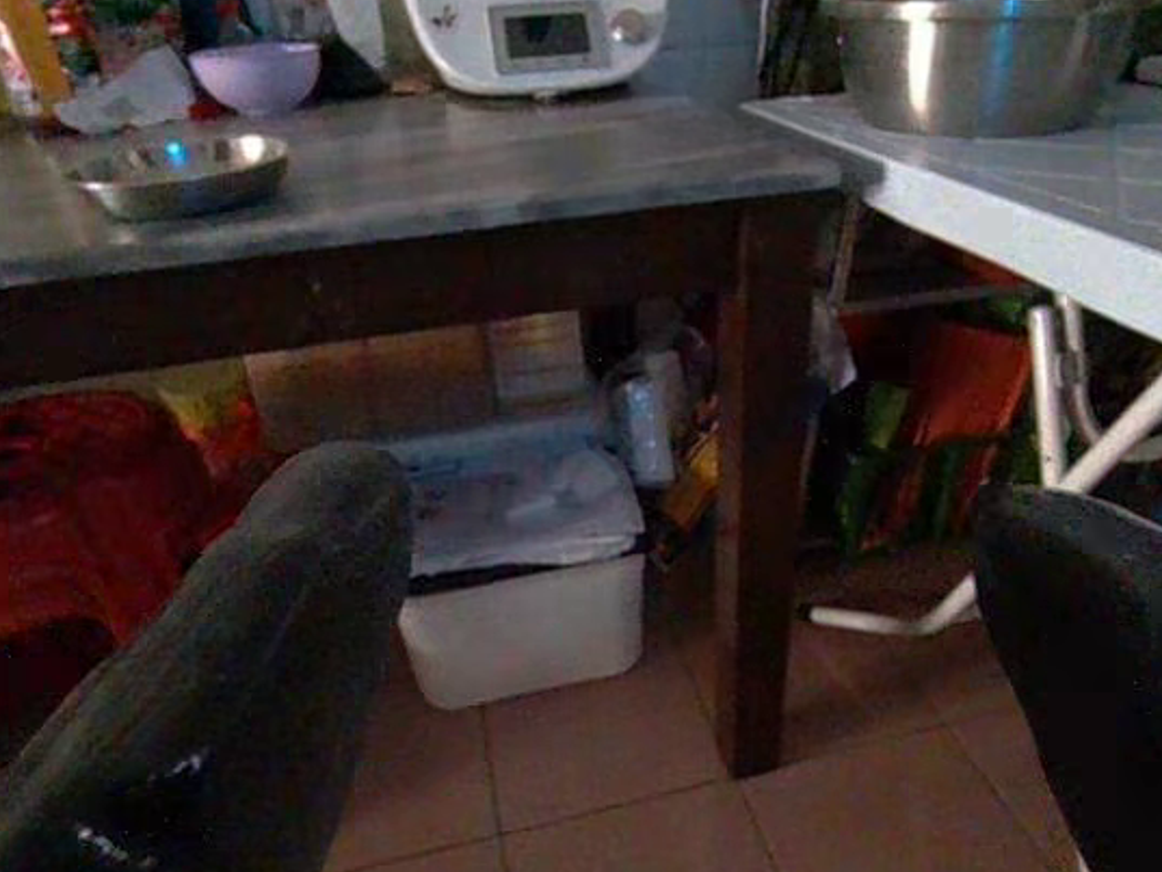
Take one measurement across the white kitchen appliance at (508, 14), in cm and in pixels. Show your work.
Physical size: about 27.0 cm
Edge pixels: (410, 14), (665, 14)
Size in the image = 665 - 410 = 255 px
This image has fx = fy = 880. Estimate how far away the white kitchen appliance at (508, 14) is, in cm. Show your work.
Distance = focal length * physical size / size in the image = 880 * 27.0 / 255 = 93.2 cm
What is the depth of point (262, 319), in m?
0.618
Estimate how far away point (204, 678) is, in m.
0.062
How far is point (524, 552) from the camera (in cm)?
102.4
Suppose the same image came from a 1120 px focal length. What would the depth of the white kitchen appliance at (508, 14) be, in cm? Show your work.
Distance = focal length * physical size / size in the image = 1120 * 27.0 / 255 = 118.6 cm
